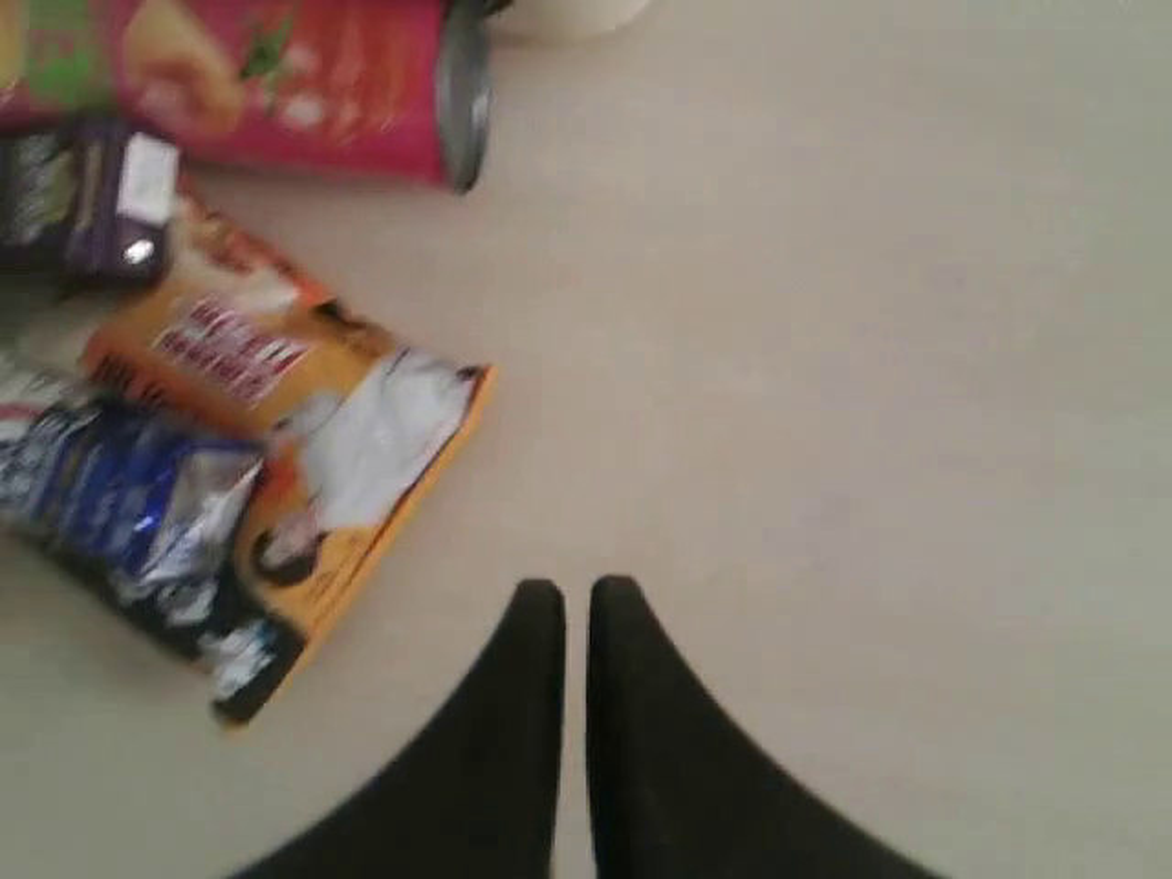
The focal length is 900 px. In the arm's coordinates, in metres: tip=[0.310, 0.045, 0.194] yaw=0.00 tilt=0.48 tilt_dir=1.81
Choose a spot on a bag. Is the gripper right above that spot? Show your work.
Bag: pixel (314, 456)
Where the gripper would land: (638, 556)
Gap right in the image ≈ -0.103 m
Gap up in the image ≈ 0.032 m
Image right, in the arm's axes = (cos(yaw), sin(yaw)) = (cos(0.00), sin(0.00)) = (1.000, 0.000)
Image up, in the arm's axes = (-sin(yaw), cos(yaw)) = (0.000, 1.000)
Move = gap right × image right + gap up × image up = -0.103 × (1.000, 0.000) + 0.032 × (0.000, 1.000) = (-0.103, 0.032) m
Goal = tip + move = (0.310, 0.045) + (-0.103, 0.032) = (0.207, 0.077) m
Distance to move = √((-0.103)² + 0.032²) = 0.108 m
Lined up (within 0.02 m)? 0.108 ≥ 0.02, so no
